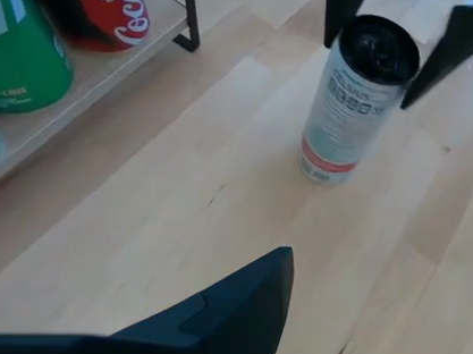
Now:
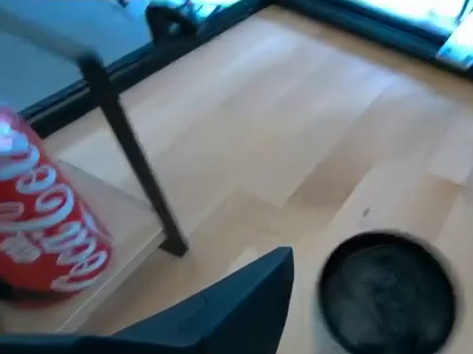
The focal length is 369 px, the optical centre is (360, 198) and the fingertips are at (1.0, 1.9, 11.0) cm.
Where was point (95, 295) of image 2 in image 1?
[136, 57]
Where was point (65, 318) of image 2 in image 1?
[111, 71]
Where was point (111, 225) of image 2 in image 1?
[149, 1]
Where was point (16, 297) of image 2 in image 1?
[87, 34]
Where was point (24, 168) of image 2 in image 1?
out of view
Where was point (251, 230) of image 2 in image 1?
[250, 44]
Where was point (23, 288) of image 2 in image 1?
[96, 26]
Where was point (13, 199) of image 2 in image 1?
out of view
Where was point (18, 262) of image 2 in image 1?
out of view
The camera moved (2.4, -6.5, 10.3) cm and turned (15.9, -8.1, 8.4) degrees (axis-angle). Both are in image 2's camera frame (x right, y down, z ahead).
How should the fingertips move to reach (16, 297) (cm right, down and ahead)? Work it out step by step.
Match in image 1: (87, 34)
Lens distortion: small
Corrected for the turn = (87, 34) rotated by (-15.9, 8.1, -8.4) degrees = (163, 185)
Parallax in x = 163 − 16 = 147 px
Pixels from centre = 163 − 360 = -197 px
Depth = (focal length × move right − pixels from centre × move ahead) ÷ parallax = (369 × 2.4 − (-197) × 10.3) ÷ 147 = (885.6 − (-2029.1)) ÷ 147 = 2914.7 ÷ 147 = 19.8 cm
Right of the camera ≈ -18.7 cm
Down from the camera ≈ 5.5 cm
From the fingertips = (right, down, depth) − fingertips = (-18.7, 5.5, 19.8) − (1.0, 1.9, 11.0) = (-19.7, 3.6, 8.8) cm
Between the fingers? no
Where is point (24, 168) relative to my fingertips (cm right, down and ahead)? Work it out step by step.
Match in image 1: out of view, so can't triangulate
Estimated depth ≈ 16.4 cm
Right of the camera ≈ -15.2 cm
Down from the camera ≈ -1.3 cm
From the fingertips = (right, down, depth) − fingertips = (-15.2, -1.3, 16.4) − (1.0, 1.9, 11.0) = (-16.2, -3.2, 5.4) cm
Between the fingers? no
